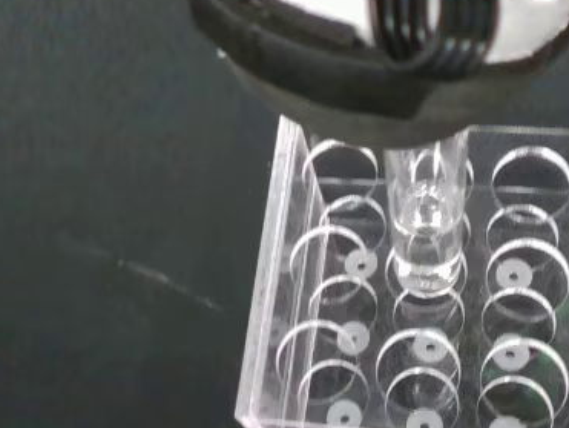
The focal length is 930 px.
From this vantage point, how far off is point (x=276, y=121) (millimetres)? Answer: 327 millimetres
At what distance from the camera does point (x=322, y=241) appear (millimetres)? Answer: 298 millimetres
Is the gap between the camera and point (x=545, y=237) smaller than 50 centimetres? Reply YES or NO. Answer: YES
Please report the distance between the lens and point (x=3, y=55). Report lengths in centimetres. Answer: 35.7 centimetres
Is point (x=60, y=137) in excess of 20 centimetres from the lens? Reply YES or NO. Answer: YES
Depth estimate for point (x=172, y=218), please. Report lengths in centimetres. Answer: 31.9 centimetres
